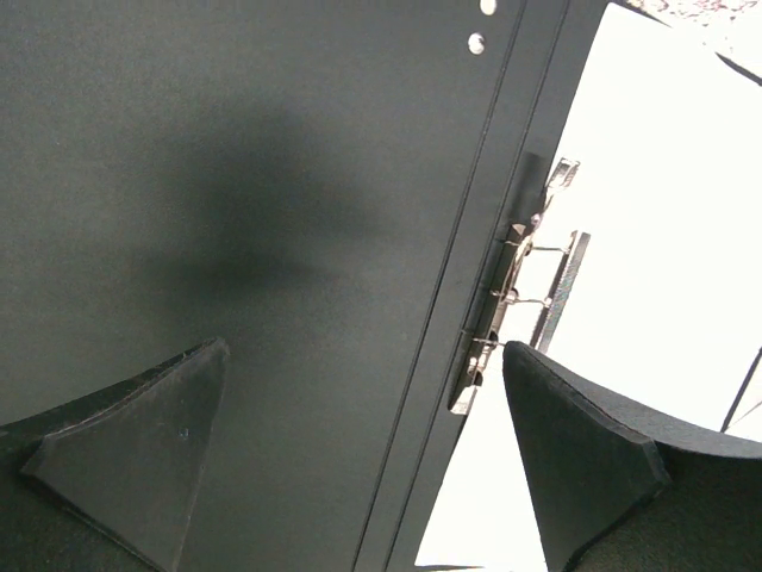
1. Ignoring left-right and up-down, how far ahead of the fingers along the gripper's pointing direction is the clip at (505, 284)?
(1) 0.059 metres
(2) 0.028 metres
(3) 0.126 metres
1
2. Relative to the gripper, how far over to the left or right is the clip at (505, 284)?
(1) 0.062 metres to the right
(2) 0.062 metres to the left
1
